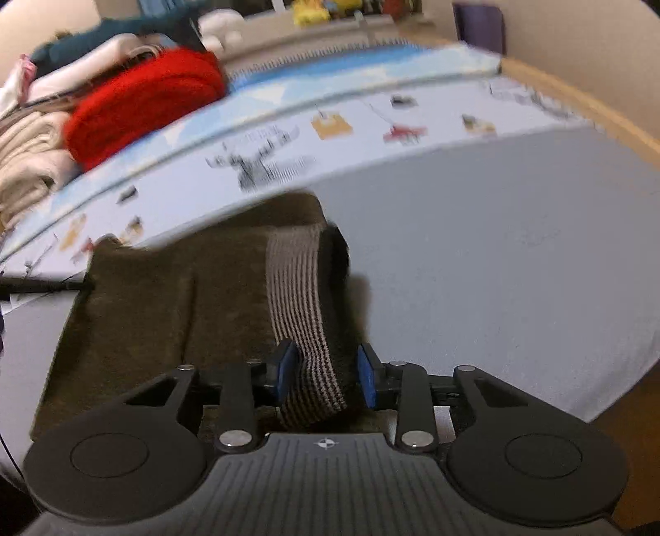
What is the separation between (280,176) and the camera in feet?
1.448

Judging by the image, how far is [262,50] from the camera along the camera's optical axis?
3.568 feet

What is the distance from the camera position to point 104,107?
0.667m

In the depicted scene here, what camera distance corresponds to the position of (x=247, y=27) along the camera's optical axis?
107.7 cm

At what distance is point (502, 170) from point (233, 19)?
141.0 centimetres

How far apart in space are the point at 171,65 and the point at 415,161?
2.777ft

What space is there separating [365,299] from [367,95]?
563 millimetres

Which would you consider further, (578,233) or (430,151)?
(430,151)

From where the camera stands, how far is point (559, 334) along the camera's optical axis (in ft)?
0.668

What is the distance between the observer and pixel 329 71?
830mm

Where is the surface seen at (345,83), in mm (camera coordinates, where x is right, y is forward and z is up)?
(45, 702, 514)

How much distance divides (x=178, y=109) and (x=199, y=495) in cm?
103.7

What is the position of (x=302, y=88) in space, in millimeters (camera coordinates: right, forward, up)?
(-72, 745, 529)

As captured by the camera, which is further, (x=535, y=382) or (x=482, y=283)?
(x=482, y=283)

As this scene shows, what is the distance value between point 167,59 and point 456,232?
1027 mm

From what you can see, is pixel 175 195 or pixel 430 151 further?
pixel 175 195

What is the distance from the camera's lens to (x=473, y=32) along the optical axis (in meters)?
0.864

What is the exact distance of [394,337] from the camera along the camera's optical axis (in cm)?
23.9

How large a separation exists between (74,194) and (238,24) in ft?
3.456

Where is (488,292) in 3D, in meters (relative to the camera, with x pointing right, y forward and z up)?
(0.141, 0.246, -0.013)

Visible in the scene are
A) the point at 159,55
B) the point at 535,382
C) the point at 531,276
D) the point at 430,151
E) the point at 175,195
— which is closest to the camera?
the point at 535,382

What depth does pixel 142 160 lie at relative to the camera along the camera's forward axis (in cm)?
67.5

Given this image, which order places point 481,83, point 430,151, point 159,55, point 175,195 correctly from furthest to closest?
point 159,55
point 481,83
point 175,195
point 430,151
